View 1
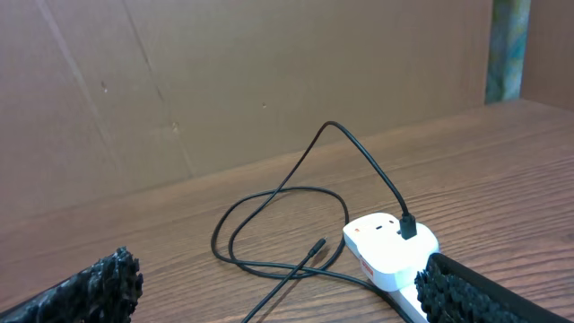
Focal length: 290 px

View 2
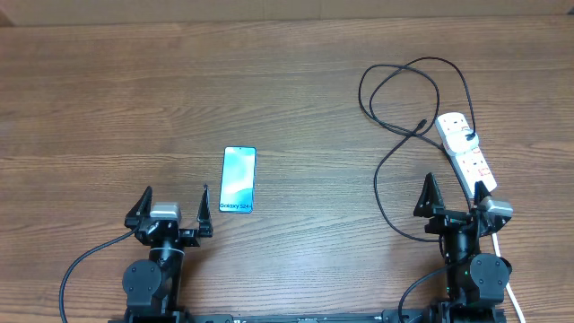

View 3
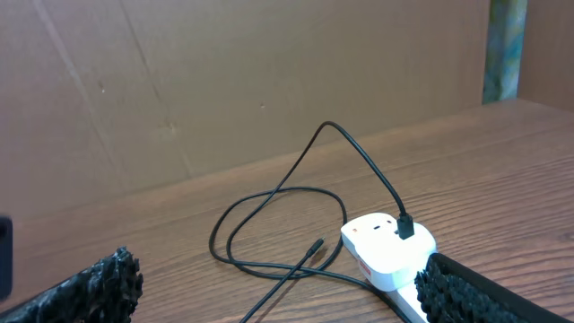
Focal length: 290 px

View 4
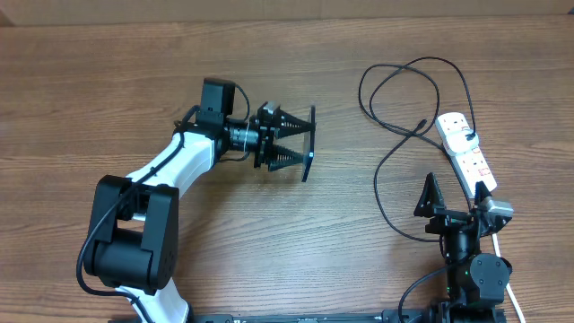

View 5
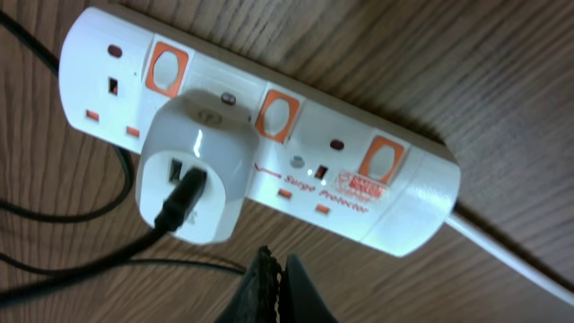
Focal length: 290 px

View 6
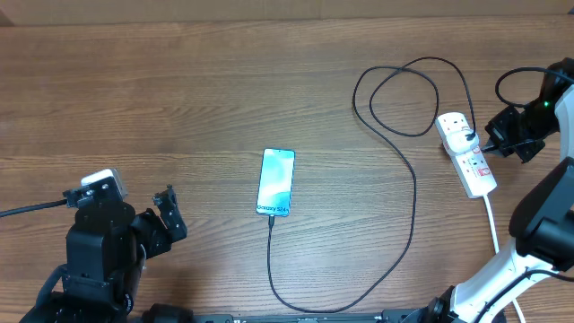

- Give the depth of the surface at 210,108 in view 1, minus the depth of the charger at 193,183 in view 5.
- 48.7 centimetres
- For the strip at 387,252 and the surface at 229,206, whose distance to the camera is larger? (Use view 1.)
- the surface at 229,206
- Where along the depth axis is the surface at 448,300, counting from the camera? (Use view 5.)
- 22.3 centimetres
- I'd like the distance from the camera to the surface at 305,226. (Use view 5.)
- 20.4 centimetres
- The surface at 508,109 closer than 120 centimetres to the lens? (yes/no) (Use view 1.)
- yes
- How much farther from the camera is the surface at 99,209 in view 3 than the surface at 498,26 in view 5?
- 48.5 centimetres
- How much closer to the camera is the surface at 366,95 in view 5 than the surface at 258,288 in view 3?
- 17.9 centimetres
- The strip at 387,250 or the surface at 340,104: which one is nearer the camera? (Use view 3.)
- the strip at 387,250
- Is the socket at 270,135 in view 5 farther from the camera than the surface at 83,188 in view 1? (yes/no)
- no
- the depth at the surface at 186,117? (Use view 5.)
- 11.0 centimetres
